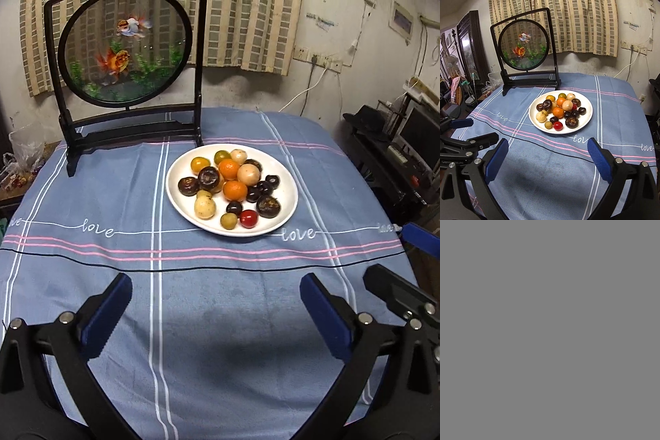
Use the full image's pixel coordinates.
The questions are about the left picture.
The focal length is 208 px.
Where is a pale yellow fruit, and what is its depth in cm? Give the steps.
Location: (205, 207)
Edges: (205, 195), (205, 219)
Size in pixels = 219 − 195 = 24 px
Actual size ≈ 3.9 cm
Depth = focal length × actual size / size in pixels = 208 × 3.9 / 24 = 33.8 cm
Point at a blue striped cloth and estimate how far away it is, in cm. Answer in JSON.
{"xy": [97, 203], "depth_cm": 37.2}
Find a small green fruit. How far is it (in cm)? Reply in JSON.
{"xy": [228, 221], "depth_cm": 33.8}
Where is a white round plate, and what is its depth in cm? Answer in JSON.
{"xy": [283, 217], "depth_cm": 35.6}
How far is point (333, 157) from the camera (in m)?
0.510
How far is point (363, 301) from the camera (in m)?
0.270
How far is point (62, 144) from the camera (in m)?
0.492
